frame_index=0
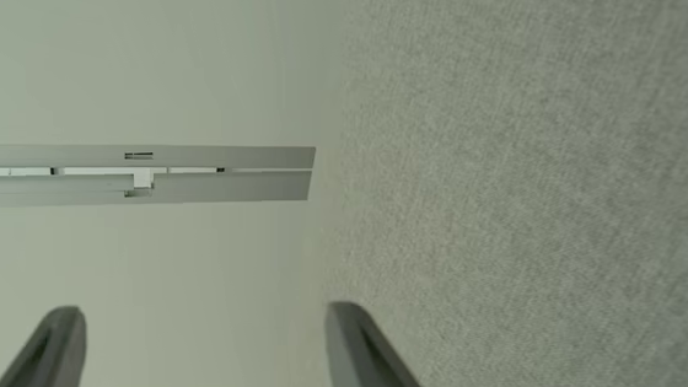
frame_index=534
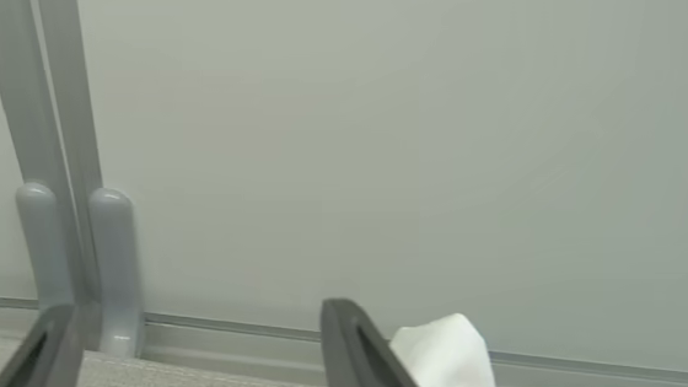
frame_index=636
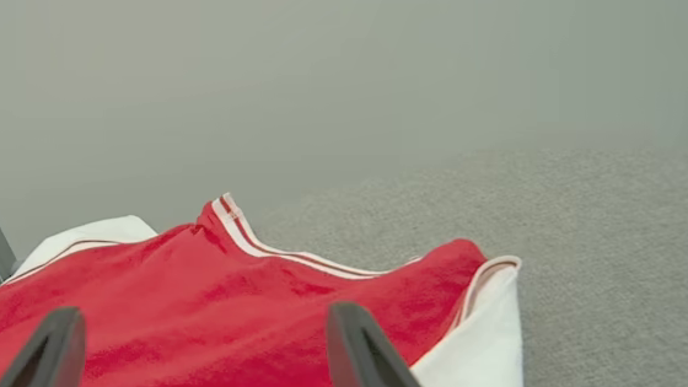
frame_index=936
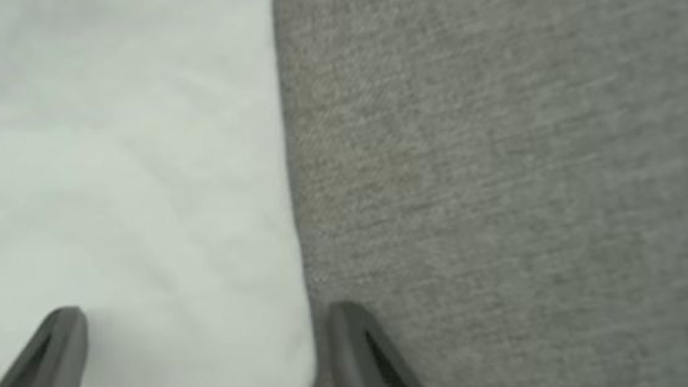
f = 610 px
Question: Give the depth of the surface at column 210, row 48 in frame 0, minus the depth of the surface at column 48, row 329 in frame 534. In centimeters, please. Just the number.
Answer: 62.5

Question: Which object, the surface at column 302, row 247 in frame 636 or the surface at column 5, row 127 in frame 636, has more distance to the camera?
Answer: surface at column 5, row 127 in frame 636

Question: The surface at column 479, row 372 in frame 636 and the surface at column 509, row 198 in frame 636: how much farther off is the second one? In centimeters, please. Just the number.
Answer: 18.7

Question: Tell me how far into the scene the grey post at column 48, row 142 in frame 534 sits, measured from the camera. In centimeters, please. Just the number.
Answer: 47.7

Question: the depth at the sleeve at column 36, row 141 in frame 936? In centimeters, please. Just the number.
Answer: 10.5

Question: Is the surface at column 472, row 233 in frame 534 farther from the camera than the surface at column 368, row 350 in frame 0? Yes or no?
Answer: Yes

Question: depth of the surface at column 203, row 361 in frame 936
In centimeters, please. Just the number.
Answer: 9.6

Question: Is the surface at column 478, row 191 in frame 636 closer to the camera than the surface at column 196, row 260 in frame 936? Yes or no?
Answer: No

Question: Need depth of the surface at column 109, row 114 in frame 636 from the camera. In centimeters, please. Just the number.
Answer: 68.3

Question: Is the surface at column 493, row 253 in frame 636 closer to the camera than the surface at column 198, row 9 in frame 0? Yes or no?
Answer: Yes

